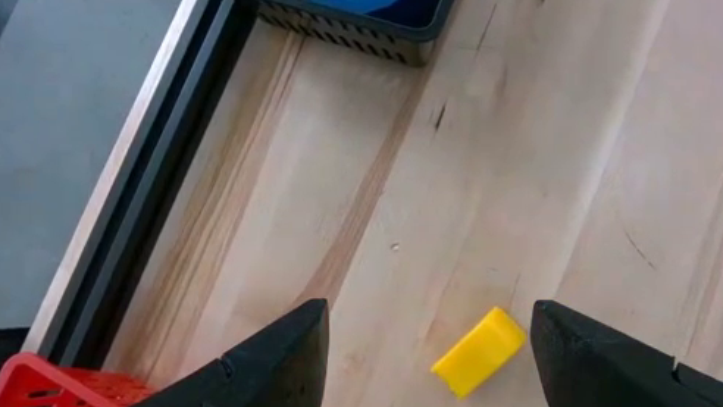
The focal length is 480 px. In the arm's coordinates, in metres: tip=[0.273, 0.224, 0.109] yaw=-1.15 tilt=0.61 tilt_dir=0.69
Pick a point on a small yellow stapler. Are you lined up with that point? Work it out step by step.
Small yellow stapler: at (478, 351)
Spot straight below the gripper: (455, 344)
Gap right in the image: about 0.009 m
Gap up in the image: about -0.003 m
Image right, in the arm's axes = (cos(yaw), sin(yaw)) = (cos(-1.15), sin(-1.15)) = (0.408, -0.913)
Image up, in the arm's axes = (-sin(yaw), cos(yaw)) = (0.913, 0.408)
Move = gap right * image right + gap up * image up = 0.009 * (0.408, -0.913) + (-0.003) * (0.913, 0.408) = (0.001, -0.009) m
Goal = tip + move = (0.273, 0.224) + (0.001, -0.009) = (0.274, 0.215) m
Distance to move = sqrt(0.001^2 + (-0.009)^2) = 0.009 m
Lined up (within 0.02 m)? 0.009 < 0.02, so yes
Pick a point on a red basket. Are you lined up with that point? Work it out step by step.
Red basket: at (47, 382)
Spot straight below the gripper: (455, 344)
Gap right in the image: about -0.155 m
Gap up in the image: about -0.015 m
Image right, in the arm's axes = (cos(yaw), sin(yaw)) = (cos(-1.15), sin(-1.15)) = (0.408, -0.913)
Image up, in the arm's axes = (-sin(yaw), cos(yaw)) = (0.913, 0.408)
Move = gap right * image right + gap up * image up = -0.155 * (0.408, -0.913) + (-0.015) * (0.913, 0.408) = (-0.077, 0.135) m
Goal = tip + move = (0.273, 0.224) + (-0.077, 0.135) = (0.196, 0.359) m
Distance to move = sqrt((-0.077)^2 + 0.135^2) = 0.155 m
Lined up (within 0.02 m)? 0.155 >= 0.02, so no
